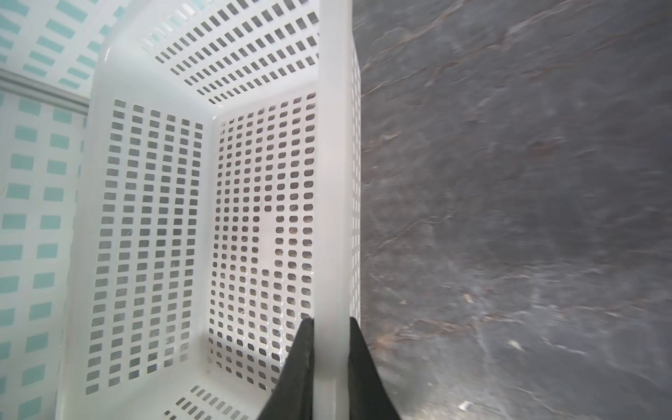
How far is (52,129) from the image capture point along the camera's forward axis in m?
0.551

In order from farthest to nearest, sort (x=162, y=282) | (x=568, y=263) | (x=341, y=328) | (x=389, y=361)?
(x=162, y=282)
(x=389, y=361)
(x=568, y=263)
(x=341, y=328)

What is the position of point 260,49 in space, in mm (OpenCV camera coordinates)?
(-60, -122, 204)

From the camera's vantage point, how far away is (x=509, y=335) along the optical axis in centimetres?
13.6

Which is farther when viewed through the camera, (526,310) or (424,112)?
(424,112)

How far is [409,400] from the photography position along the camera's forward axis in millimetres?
159

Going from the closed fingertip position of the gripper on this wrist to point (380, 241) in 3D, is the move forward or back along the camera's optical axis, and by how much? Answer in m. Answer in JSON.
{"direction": "forward", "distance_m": 0.084}

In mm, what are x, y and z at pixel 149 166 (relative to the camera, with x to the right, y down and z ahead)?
(-180, -32, 235)

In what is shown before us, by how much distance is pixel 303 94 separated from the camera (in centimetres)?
22.6

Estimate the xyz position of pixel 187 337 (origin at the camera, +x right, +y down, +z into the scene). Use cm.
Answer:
(-15.9, 14.2, 26.2)

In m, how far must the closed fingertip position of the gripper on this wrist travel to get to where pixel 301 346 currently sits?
0.021

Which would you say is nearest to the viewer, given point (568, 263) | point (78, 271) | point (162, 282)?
point (568, 263)

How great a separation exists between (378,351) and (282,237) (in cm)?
12.1

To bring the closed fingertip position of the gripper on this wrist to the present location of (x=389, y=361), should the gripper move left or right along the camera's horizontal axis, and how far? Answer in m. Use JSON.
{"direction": "right", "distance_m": 0.043}

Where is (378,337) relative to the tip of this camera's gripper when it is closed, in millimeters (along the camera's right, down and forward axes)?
(37, 44, 78)

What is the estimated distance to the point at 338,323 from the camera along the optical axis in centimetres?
8.1

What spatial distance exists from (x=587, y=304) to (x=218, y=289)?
0.299m

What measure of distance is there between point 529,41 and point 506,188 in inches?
3.34

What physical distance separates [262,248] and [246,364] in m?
0.111

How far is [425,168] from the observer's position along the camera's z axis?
0.549 ft

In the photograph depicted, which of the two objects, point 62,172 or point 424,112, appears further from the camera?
point 62,172

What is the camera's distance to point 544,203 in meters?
0.133

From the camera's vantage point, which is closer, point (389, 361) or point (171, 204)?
point (389, 361)

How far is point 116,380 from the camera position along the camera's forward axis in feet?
0.695

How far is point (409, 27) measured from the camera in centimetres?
18.2

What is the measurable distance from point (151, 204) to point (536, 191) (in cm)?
31.4

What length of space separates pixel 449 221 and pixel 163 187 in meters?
0.268
